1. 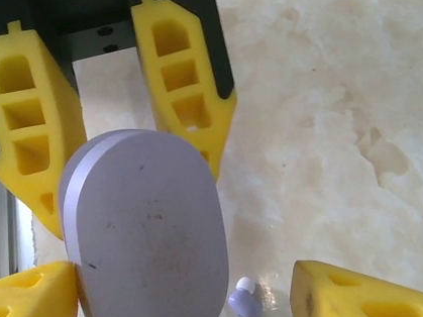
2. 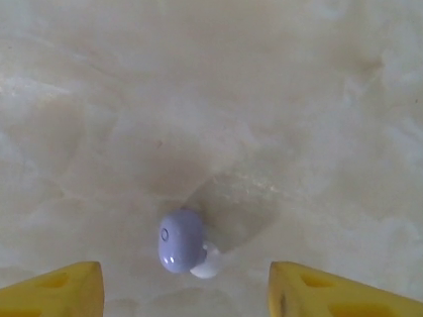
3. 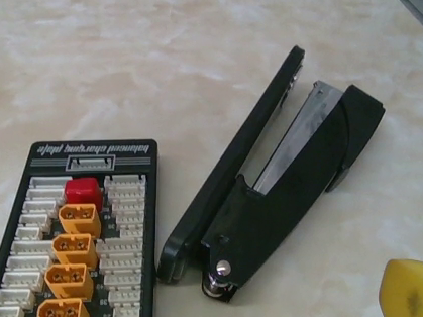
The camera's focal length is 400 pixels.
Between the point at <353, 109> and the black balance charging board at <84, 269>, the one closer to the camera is the black balance charging board at <84, 269>.
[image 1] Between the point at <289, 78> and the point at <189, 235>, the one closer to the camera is the point at <189, 235>.
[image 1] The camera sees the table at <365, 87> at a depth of 31.9 cm.
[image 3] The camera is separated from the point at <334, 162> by 19.9 cm.
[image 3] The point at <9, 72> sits 27.1 cm from the camera.
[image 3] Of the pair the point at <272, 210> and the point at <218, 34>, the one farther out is the point at <218, 34>.
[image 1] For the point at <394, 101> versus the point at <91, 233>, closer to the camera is the point at <91, 233>.
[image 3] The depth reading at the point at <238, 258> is 16.1 cm.
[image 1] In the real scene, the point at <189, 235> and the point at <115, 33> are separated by 9.3 cm, point to point.
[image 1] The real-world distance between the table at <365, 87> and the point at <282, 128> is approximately 7.4 cm.
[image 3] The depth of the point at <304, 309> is 17.7 cm.
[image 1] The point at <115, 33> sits 15.3 cm from the camera.
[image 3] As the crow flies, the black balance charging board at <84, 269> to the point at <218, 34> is 21.8 cm.
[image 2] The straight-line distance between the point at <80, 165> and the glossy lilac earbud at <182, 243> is 4.3 cm.
